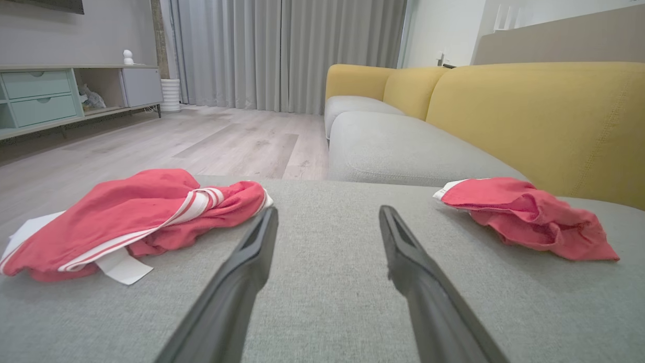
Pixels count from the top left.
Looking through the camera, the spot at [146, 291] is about 0.22 m away.
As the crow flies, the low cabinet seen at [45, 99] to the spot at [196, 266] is 2.11 m.
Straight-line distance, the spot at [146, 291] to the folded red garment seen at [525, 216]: 0.37 m.
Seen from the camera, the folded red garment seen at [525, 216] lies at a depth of 0.25 m.
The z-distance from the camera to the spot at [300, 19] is 3.40 m.
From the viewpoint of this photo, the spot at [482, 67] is 1.23 m away.
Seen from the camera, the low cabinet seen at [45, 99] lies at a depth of 1.52 m.
